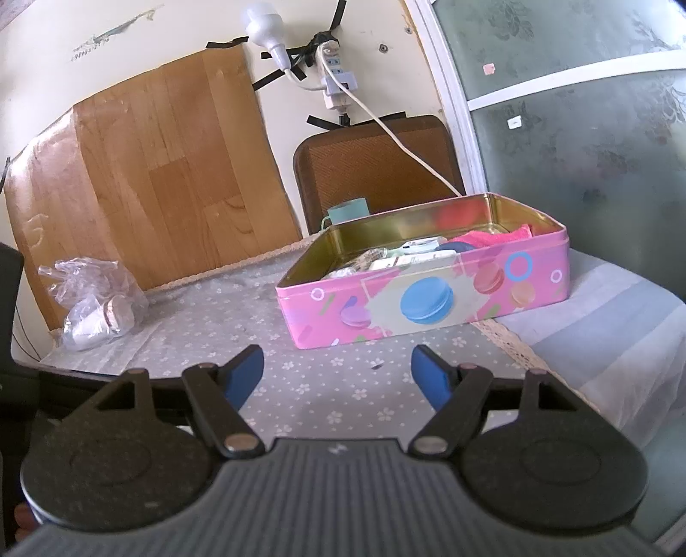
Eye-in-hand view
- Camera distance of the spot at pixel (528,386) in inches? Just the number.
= 2.8
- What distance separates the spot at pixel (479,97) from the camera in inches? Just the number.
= 21.1
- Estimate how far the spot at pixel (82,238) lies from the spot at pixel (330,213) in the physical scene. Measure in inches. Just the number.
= 22.9
